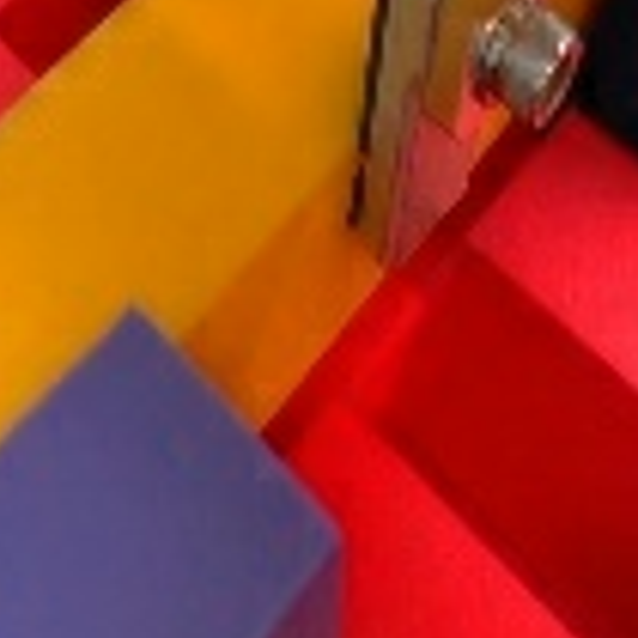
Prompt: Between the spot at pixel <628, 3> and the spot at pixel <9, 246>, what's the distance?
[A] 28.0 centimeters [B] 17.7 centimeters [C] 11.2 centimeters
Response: [C]

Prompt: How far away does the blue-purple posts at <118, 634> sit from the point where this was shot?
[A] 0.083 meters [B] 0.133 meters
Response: [A]

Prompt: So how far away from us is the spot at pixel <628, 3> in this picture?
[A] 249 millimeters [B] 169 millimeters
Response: [B]

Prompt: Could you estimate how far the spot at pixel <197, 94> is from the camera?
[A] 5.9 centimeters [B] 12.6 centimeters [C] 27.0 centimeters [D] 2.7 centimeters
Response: [B]

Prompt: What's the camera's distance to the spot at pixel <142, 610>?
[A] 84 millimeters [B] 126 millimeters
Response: [A]

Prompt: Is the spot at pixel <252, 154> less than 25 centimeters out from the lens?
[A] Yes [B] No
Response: [A]

